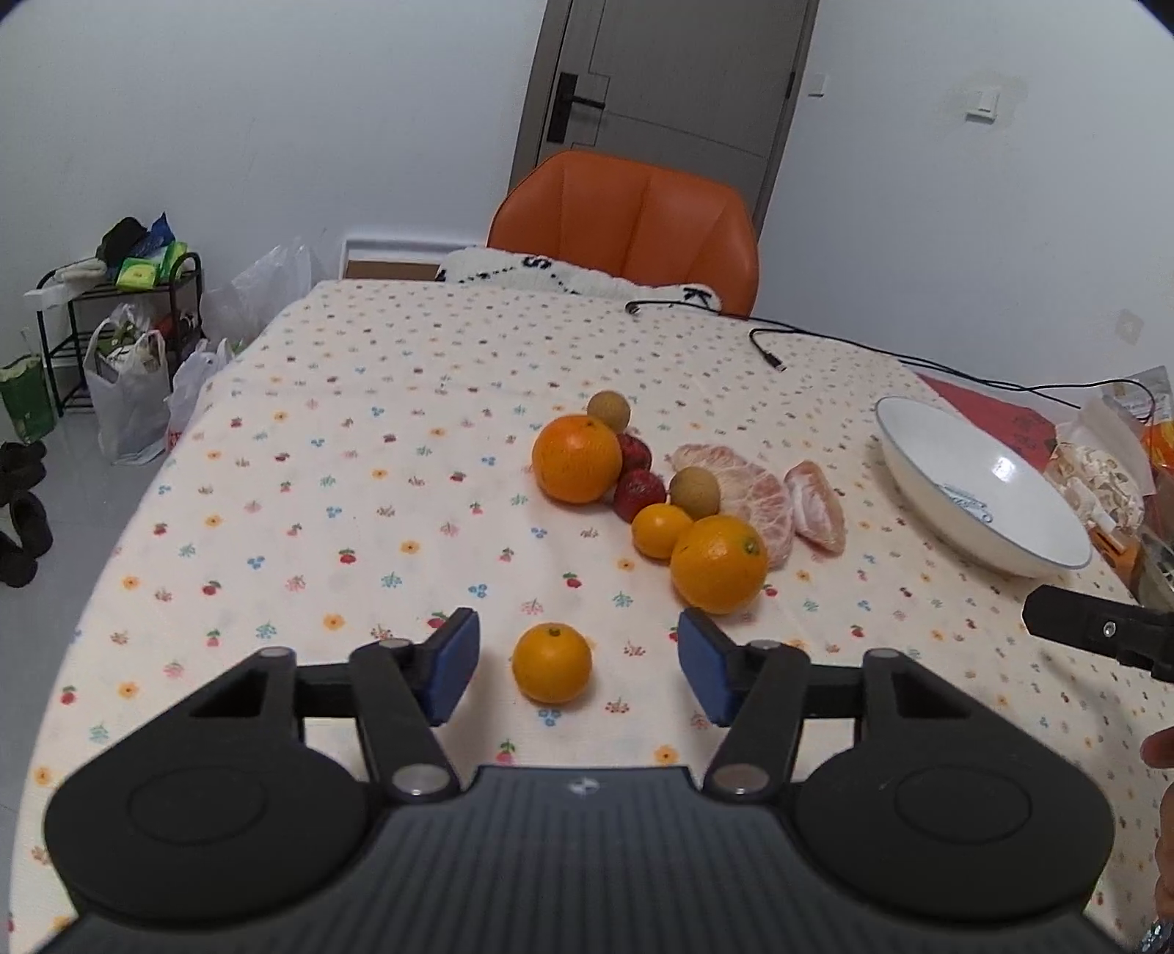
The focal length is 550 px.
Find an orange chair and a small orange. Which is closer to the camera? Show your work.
Orange chair: pixel (624, 221), depth ≈ 91.2 cm
Small orange: pixel (552, 663), depth ≈ 15.8 cm
Comparison: 15.8 < 91.2
Answer: small orange
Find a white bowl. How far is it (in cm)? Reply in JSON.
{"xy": [947, 507], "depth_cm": 26.5}
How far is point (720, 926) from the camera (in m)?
0.04
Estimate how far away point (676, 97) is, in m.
1.38
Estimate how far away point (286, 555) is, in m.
0.19
